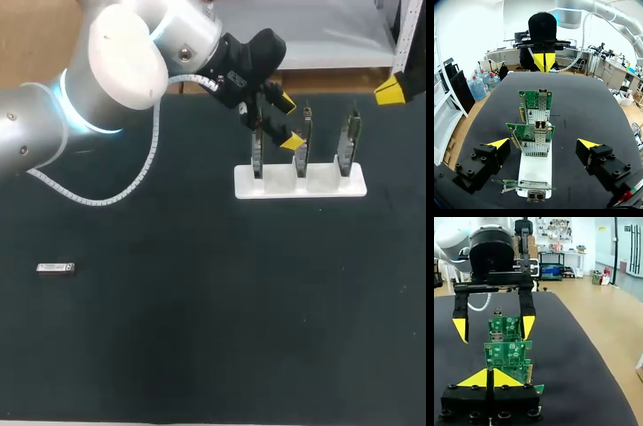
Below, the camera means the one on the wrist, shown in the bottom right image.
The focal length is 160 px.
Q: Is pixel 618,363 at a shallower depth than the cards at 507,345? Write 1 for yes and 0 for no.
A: 0
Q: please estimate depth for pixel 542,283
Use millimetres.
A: 3745 millimetres.
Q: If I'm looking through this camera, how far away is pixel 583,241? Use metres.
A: 4.233 metres.
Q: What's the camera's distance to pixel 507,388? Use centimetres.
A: 8.3 centimetres.
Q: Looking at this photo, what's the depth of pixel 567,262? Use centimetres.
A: 441.8 centimetres.
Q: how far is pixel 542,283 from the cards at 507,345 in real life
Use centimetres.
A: 366.5 centimetres.
